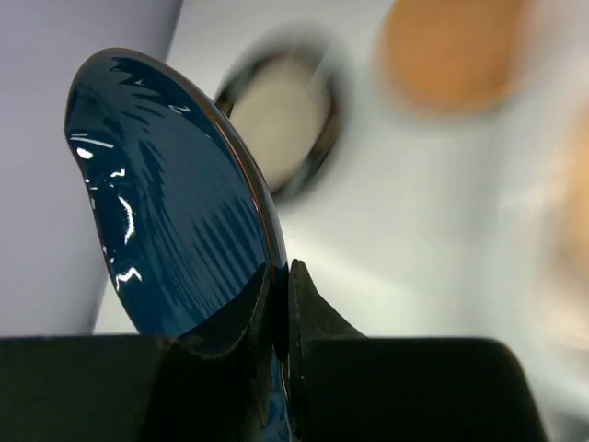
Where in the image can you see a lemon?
Not in this picture.
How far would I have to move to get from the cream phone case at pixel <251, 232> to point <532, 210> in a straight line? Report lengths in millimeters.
Cream phone case not found.
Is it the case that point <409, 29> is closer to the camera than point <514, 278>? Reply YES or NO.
NO.
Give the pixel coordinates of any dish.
<166, 212>
